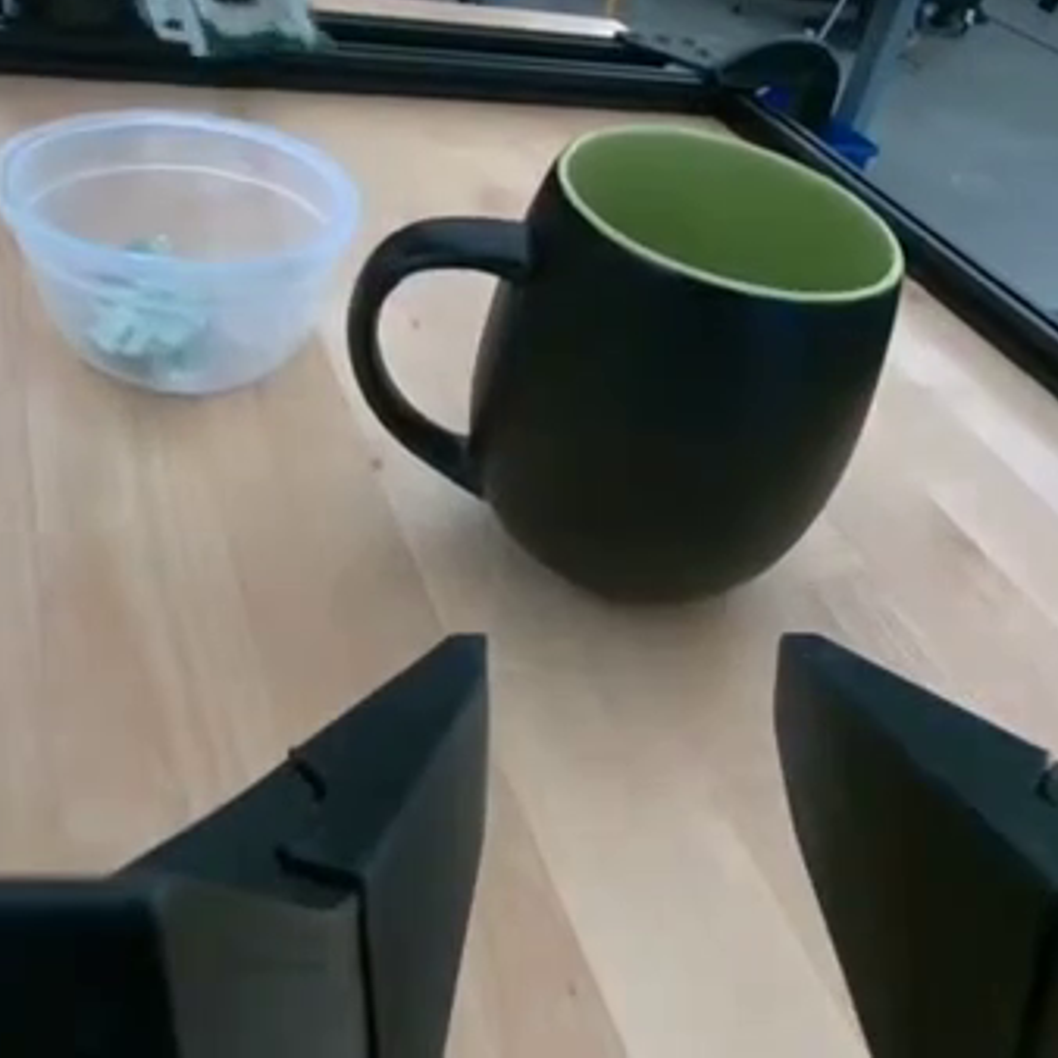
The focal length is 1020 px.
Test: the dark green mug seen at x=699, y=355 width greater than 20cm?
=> no
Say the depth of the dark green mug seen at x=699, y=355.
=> 21.4cm
